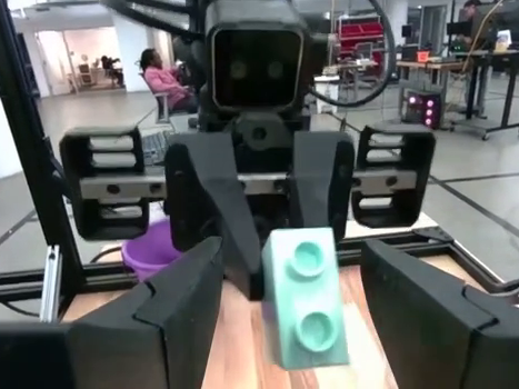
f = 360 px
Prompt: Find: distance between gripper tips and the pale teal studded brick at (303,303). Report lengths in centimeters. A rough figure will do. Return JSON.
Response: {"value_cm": 3}

